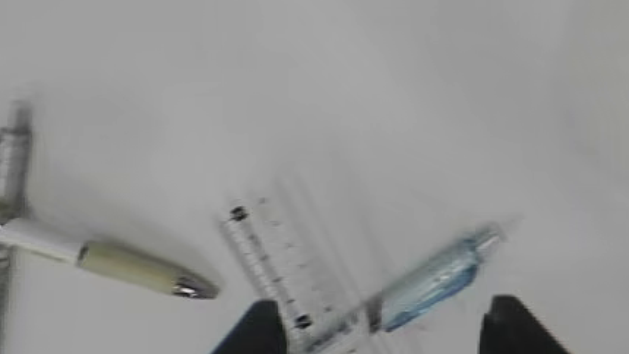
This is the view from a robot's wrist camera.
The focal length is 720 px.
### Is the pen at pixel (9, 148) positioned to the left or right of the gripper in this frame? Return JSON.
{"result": "left"}

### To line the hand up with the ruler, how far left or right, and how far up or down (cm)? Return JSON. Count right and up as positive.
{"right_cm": -1.3, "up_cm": -11.1}

